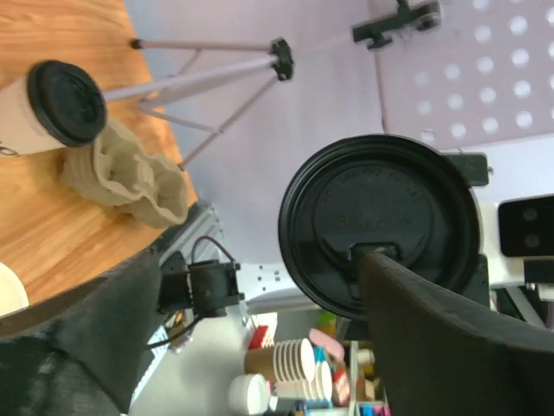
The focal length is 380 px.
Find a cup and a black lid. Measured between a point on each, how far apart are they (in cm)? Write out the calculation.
Cup: at (43, 116), depth ≈ 35.1 cm
Black lid: at (376, 194), depth ≈ 18.9 cm
Gap in the image plane ≈ 27.7 cm
Depth gap = 35.1 − 18.9 = 16.2 cm
Total distance = √(gap in the image plane² + depth gap²) = √(27.7² + 16.2²) = 32.1 cm
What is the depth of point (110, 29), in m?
0.660
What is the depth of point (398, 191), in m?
0.186
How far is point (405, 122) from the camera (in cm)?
59.8
